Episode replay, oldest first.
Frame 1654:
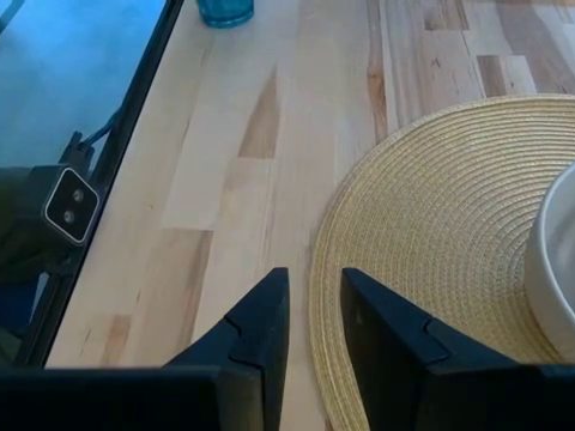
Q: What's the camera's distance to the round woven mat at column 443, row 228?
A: 279 mm
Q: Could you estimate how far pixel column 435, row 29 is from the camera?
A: 399 mm
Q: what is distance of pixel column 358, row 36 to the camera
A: 402 mm
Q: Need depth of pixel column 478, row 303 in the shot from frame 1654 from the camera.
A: 249 mm
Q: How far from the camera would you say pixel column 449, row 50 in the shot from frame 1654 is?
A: 380 mm
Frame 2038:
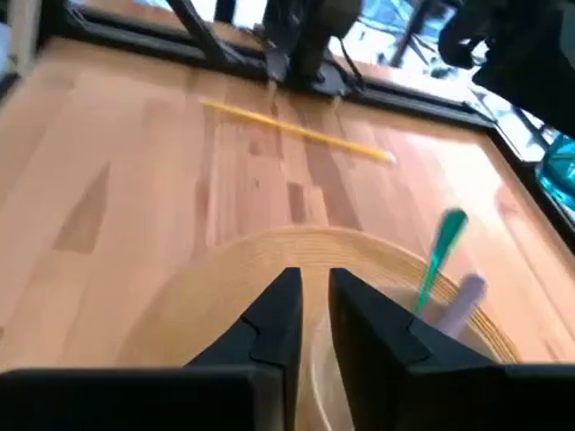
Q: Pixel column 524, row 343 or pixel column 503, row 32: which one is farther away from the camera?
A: pixel column 524, row 343
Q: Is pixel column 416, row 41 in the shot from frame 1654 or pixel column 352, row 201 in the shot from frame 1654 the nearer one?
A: pixel column 352, row 201 in the shot from frame 1654
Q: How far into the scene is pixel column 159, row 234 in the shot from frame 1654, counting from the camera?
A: 295 mm
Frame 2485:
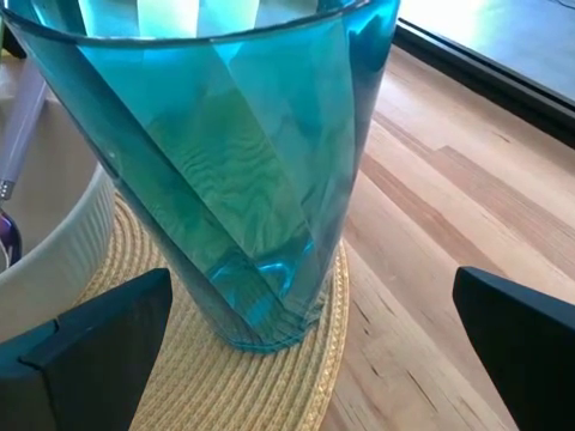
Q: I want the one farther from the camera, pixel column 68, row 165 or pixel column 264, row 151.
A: pixel column 68, row 165
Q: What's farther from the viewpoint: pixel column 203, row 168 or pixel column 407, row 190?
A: pixel column 407, row 190
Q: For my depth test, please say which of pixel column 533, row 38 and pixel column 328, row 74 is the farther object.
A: pixel column 533, row 38
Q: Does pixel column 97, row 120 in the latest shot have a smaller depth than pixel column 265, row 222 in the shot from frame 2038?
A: yes
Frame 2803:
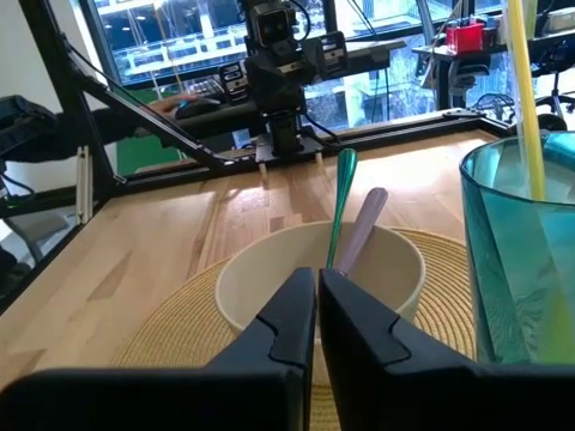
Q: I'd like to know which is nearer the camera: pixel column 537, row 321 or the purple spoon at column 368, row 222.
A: pixel column 537, row 321
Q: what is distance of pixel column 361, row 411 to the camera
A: 68 mm
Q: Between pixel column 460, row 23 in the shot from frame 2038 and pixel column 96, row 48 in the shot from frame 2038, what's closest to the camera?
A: pixel column 460, row 23 in the shot from frame 2038
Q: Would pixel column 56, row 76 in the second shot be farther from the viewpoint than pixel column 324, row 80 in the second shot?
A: no
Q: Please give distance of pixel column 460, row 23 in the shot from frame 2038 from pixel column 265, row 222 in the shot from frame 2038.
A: 250 mm
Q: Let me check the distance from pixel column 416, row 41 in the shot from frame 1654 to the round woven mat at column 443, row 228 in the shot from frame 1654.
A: 217 mm
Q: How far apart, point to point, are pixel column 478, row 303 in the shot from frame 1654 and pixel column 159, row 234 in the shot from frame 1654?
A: 229 mm
